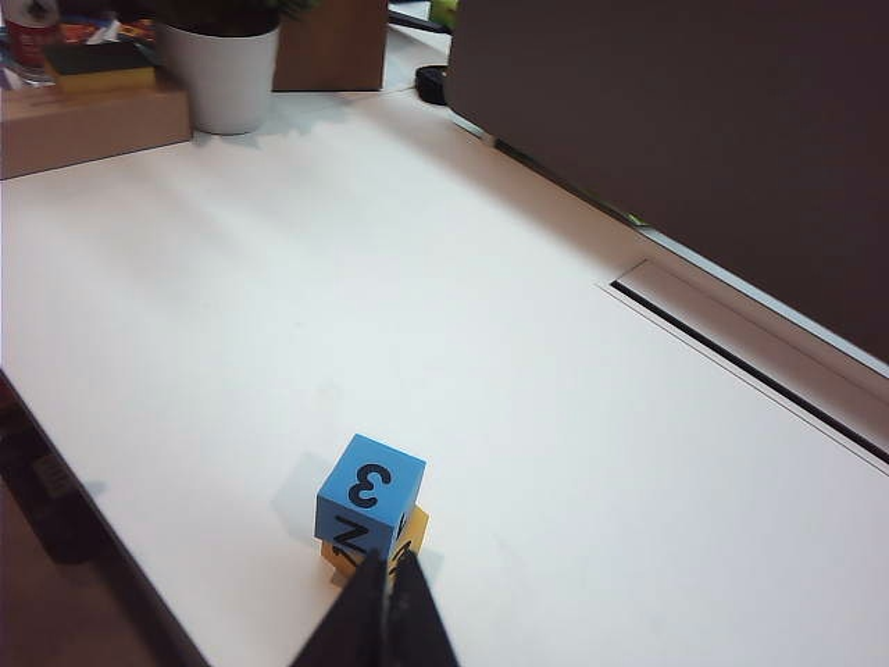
[request] depth check: moving the white pot at pixel x=227, y=72 to the blue block at pixel x=371, y=487, does it go closer to the camera or farther from it?
[reply] closer
[request] Pretend the robot grabs the blue block at pixel x=371, y=487 and brings it to the white pot at pixel x=227, y=72. Does the gripper carry it left or right in the frame?
[reply] left
[request] Is the blue block at pixel x=371, y=487 too wide to be grasped by fingers that can open only to 100mm? Yes or no?
[reply] no
[request] To head to the blue block at pixel x=371, y=487, should the white pot at pixel x=227, y=72 move down or up in the image?
[reply] down
